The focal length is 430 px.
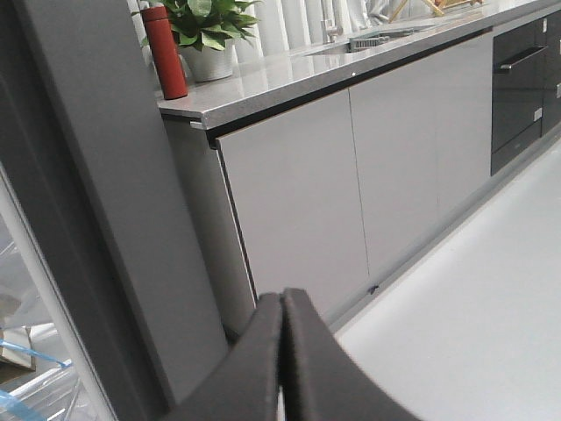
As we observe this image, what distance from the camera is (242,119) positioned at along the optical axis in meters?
1.120

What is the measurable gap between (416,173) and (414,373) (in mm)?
873

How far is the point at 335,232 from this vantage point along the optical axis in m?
1.420

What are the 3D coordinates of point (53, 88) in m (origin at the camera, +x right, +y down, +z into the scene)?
(-0.180, -0.090, 0.349)

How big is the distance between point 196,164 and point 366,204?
2.151 feet

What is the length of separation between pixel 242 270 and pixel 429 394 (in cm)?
54.5

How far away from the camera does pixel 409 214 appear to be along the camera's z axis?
1.720 m

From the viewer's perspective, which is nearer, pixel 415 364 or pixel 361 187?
pixel 415 364

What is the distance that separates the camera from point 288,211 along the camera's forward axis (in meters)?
1.260

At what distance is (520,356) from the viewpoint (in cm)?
105.2

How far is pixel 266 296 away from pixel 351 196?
137.9 centimetres

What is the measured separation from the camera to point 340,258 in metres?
1.454

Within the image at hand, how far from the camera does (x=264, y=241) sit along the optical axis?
47.27 inches

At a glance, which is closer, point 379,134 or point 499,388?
point 499,388

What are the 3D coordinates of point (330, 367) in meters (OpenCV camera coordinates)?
(0.009, 0.030, 0.077)

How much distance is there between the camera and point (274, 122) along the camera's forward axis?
45.70 inches

